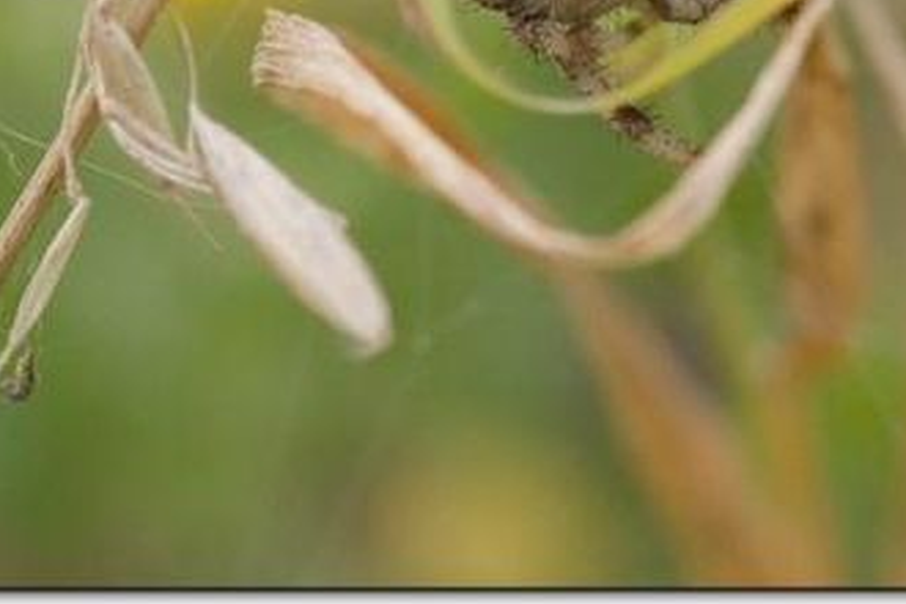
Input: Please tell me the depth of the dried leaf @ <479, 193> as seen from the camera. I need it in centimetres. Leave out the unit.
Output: 16.0
